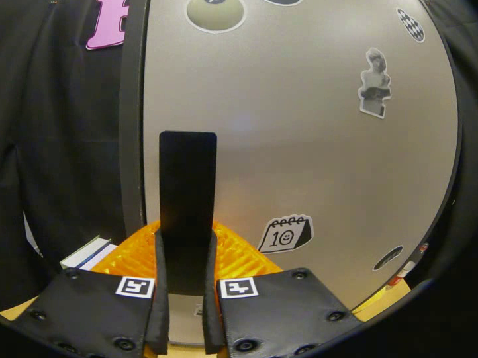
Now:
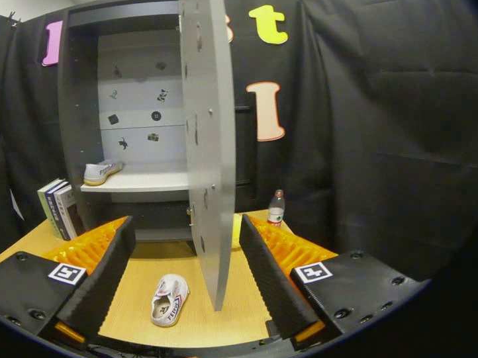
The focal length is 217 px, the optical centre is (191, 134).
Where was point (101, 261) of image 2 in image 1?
on the gripper
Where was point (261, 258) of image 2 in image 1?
on the gripper
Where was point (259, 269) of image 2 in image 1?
on the gripper
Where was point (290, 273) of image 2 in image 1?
on the gripper
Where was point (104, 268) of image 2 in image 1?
on the gripper
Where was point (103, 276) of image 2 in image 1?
on the gripper
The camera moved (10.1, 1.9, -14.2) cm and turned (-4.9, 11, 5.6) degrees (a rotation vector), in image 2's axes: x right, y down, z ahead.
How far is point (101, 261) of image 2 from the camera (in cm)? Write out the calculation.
Same point in image 1: it moves with the camera, so can't triangulate
Depth by eye ≈ 8.0 cm
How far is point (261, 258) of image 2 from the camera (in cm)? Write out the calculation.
Same point in image 1: it moves with the camera, so can't triangulate
Depth by eye ≈ 9.3 cm
